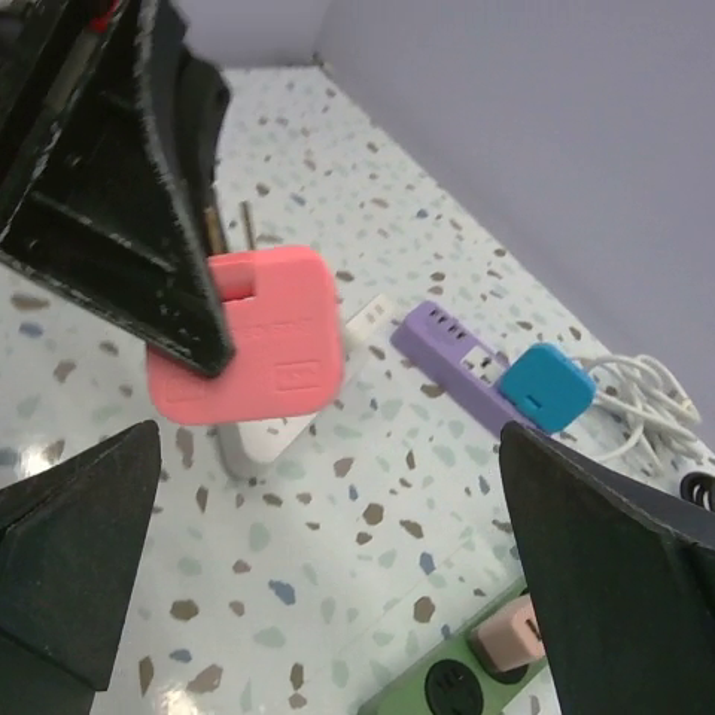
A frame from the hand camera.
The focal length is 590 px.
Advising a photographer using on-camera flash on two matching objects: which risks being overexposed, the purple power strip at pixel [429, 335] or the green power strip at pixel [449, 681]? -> the green power strip
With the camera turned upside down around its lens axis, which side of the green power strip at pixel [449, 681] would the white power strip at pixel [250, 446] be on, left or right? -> right
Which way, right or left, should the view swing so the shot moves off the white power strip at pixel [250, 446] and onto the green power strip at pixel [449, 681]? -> right
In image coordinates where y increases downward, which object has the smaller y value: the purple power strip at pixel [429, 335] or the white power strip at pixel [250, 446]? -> the purple power strip
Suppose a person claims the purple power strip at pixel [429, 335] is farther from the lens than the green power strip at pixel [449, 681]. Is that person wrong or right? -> right
